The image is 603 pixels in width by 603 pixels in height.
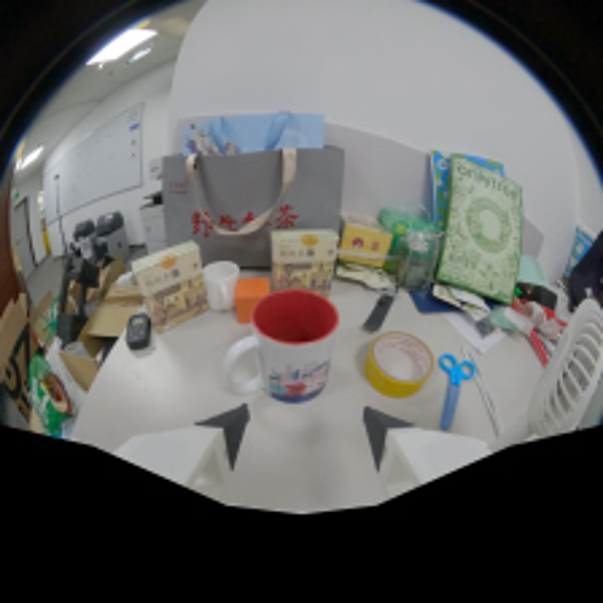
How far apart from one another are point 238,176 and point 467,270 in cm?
44.7

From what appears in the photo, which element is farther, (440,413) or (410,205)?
(410,205)

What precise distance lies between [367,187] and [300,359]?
0.415 metres

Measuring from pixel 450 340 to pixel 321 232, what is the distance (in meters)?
0.266

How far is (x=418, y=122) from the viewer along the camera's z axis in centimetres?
35.6

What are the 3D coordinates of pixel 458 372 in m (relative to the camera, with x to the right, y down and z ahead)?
(0.216, 0.096, 0.259)

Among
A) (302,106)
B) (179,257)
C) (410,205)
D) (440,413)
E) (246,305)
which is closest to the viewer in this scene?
(440,413)

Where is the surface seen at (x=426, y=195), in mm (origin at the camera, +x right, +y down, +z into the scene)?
(287, -249, 444)

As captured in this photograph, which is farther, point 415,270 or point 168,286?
point 415,270

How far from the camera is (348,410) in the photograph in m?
0.231

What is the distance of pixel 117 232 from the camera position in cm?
202.8

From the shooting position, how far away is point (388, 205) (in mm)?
469

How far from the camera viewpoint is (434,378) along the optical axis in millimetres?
263

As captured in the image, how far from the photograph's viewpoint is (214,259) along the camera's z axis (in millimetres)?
414

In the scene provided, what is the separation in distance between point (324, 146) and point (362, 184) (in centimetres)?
12.2

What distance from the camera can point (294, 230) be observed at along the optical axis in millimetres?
372

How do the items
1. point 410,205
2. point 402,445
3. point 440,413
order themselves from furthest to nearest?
point 410,205 > point 440,413 > point 402,445

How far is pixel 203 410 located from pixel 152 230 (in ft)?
6.733

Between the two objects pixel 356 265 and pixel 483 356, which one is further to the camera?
pixel 356 265

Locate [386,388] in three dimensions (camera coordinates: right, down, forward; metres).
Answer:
(0.095, 0.097, 0.240)

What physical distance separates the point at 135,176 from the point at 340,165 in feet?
9.942

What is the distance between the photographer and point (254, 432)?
8.13 inches

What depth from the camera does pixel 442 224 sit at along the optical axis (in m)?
0.407
